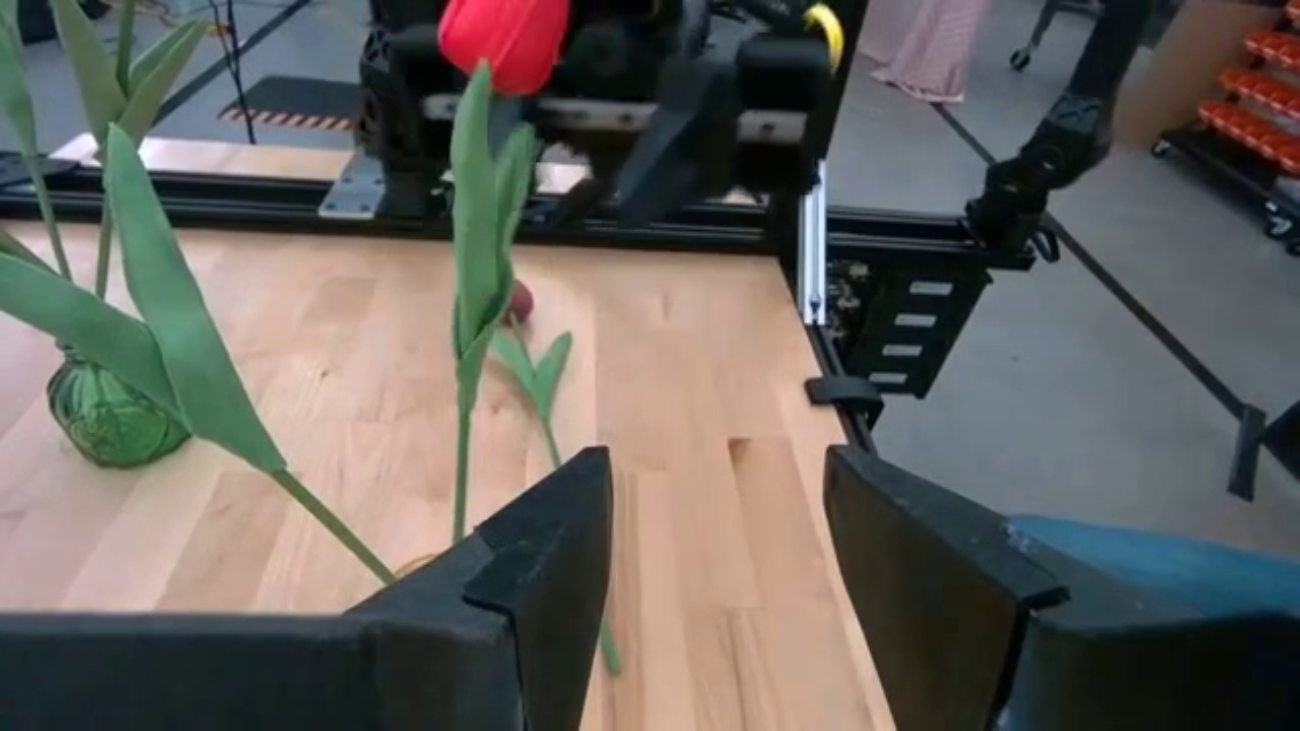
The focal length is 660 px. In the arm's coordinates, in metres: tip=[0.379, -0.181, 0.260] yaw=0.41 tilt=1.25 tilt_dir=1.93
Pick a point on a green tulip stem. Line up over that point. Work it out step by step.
Green tulip stem: pixel (543, 417)
Going straight down, the gripper lands: below the image
Gap right in the image: about -0.058 m
Gap up in the image: about 0.276 m
Image right, in the arm's axes = (cos(yaw), sin(yaw)) = (cos(0.41), sin(0.41)) = (0.917, 0.399)
Image up, in the arm's axes = (-sin(yaw), cos(yaw)) = (-0.399, 0.917)
Move = gap right * image right + gap up * image up = -0.058 * (0.917, 0.399) + 0.276 * (-0.399, 0.917) = (-0.163, 0.230) m
New position = tip + move = (0.379, -0.181) + (-0.163, 0.230) = (0.216, 0.049) m
Distance to move = sqrt((-0.163)^2 + 0.230^2) = 0.282 m
Lined up already (within 0.02 m)? 0.282 >= 0.02, so no
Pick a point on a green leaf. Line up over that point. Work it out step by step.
Green leaf: pixel (218, 415)
Going straight down, the gripper lands: below the image
Gap right in the image: about -0.130 m
Gap up in the image: about 0.069 m
Image right, in the arm's axes = (cos(yaw), sin(yaw)) = (cos(0.41), sin(0.41)) = (0.917, 0.399)
Image up, in the arm's axes = (-sin(yaw), cos(yaw)) = (-0.399, 0.917)
Move = gap right * image right + gap up * image up = -0.130 * (0.917, 0.399) + 0.069 * (-0.399, 0.917) = (-0.147, 0.011) m
New position = tip + move = (0.379, -0.181) + (-0.147, 0.011) = (0.232, -0.170) m
Distance to move = sqrt((-0.147)^2 + 0.011^2) = 0.147 m
Lined up already (within 0.02 m)? 0.147 >= 0.02, so no
